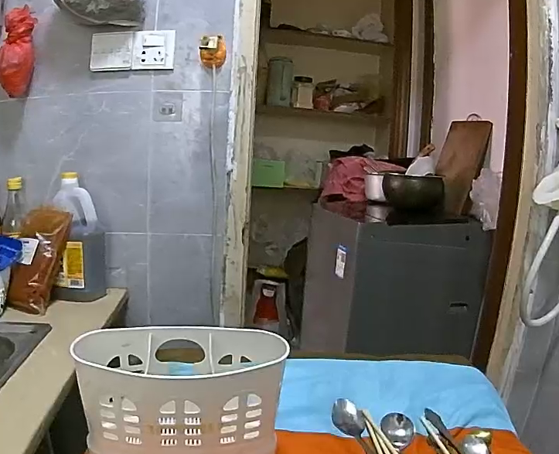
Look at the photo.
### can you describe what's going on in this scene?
it's a small, cluttered kitchen area with grey tiled walls and a counter on the left holding some bottles and packets. in front there's a plastic basket with cutouts, next to some utensils lying on a blue and orange surface. behind that, a doorway opens to shelves full of stuff and a dark grey appliance with pots on top.

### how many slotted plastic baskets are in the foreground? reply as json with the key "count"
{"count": 1}

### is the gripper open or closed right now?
can't tell, since no gripper is visible in the photo.

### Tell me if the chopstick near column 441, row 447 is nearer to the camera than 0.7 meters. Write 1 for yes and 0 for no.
1

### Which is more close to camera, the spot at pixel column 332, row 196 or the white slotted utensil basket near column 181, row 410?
white slotted utensil basket near column 181, row 410

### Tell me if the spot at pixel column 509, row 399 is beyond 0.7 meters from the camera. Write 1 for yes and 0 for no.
1

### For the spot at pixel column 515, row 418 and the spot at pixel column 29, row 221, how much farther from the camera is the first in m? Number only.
0.285

